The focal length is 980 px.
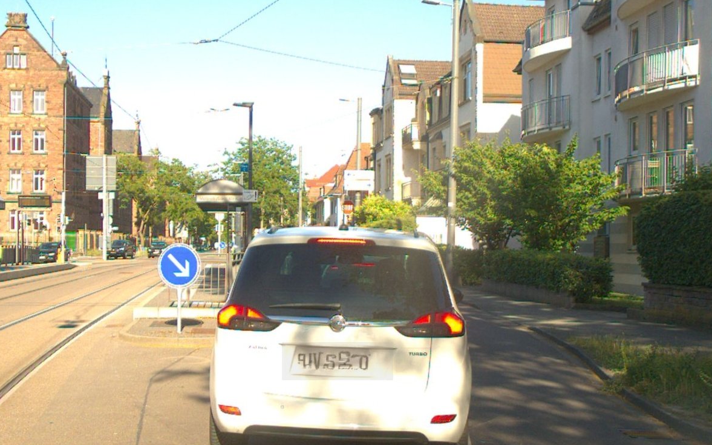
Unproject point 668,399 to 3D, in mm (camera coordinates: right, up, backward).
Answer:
(3139, -1698, -10009)

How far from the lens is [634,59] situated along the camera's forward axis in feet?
101

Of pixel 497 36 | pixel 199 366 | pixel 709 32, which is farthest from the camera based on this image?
pixel 497 36

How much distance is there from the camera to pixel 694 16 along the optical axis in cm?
2667

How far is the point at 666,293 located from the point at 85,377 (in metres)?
12.0

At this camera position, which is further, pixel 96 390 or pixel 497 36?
pixel 497 36

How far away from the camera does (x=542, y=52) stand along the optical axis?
1470 inches

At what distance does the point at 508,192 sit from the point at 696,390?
21021mm

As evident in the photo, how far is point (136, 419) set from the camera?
8.33 meters

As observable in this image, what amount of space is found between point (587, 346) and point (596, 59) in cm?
2217

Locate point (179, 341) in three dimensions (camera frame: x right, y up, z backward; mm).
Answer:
(-2609, -1676, -14335)

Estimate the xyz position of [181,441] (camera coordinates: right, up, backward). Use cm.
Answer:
(-135, -161, -745)

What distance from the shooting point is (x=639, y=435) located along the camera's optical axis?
8615 millimetres

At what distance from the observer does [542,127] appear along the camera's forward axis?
37232mm

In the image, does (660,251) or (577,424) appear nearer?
(577,424)

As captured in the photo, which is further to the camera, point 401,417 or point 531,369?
point 531,369

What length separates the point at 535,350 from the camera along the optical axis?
15083 mm

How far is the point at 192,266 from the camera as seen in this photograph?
1488 centimetres

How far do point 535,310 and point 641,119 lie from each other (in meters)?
9.37

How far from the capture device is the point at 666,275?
18.9m

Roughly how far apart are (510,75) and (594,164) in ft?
72.1

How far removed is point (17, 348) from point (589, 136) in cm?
2551

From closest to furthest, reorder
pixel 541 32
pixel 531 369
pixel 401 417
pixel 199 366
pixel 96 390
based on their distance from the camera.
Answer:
pixel 401 417 → pixel 96 390 → pixel 199 366 → pixel 531 369 → pixel 541 32
